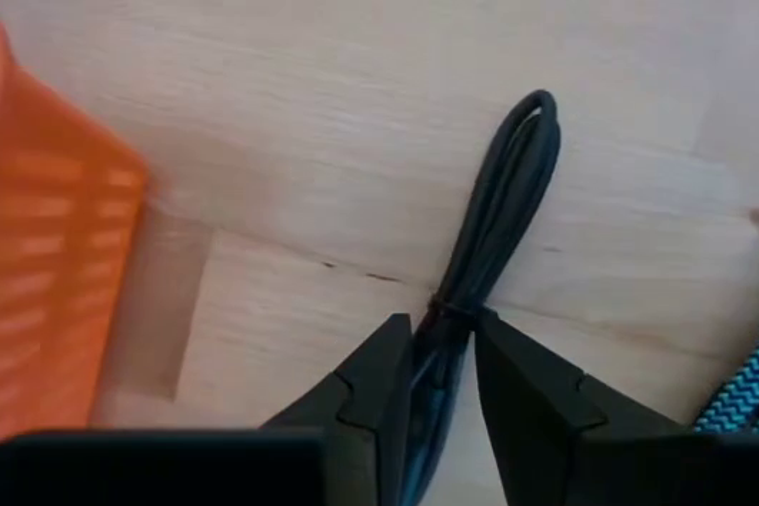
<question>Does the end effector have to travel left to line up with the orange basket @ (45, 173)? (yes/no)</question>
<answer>Yes.</answer>
